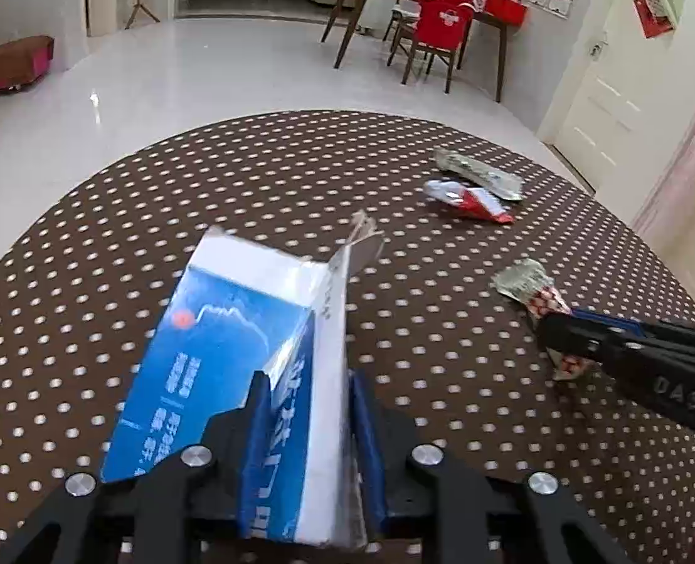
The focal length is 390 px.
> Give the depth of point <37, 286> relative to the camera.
About 152 millimetres from the camera.
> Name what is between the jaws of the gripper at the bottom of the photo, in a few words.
A blue and white box
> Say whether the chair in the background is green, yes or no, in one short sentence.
No, the chair in the background is not green.
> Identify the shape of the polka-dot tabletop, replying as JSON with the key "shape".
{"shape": "round"}
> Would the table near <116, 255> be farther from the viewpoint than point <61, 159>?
no
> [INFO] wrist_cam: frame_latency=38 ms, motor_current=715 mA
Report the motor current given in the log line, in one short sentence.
The motor current is 715 mA.
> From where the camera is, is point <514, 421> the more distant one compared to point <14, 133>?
no
